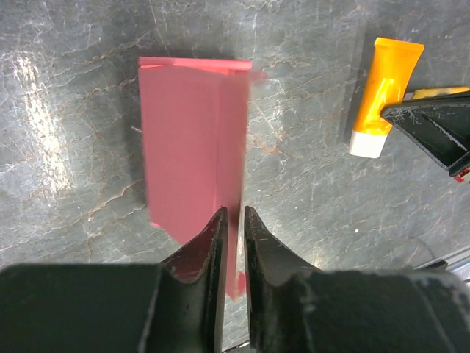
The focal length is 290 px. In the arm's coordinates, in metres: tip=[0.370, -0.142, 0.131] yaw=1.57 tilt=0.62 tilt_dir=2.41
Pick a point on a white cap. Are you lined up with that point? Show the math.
White cap: pixel (364, 145)
Going straight down, the gripper lands at: (206, 182)
Error right in the image ≈ 0.201 m
Error up in the image ≈ -0.019 m (measured parallel to the ground, though from here the point appears above the landing spot)
Image right, in the arm's axes = (cos(yaw), sin(yaw)) = (cos(1.57), sin(1.57)) = (0.001, 1.000)
Image up, in the arm's axes = (-sin(yaw), cos(yaw)) = (-1.000, 0.001)
Move = error right × image right + error up × image up = 0.201 × (0.001, 1.000) + (-0.019) × (-1.000, 0.001) = (0.019, 0.201) m
Goal = tip + move = (0.370, -0.142) + (0.019, 0.201) = (0.389, 0.059) m
Distance to move = √(0.019² + 0.201²) = 0.202 m
Lined up (within 0.02 m)? 0.202 ≥ 0.02, so no
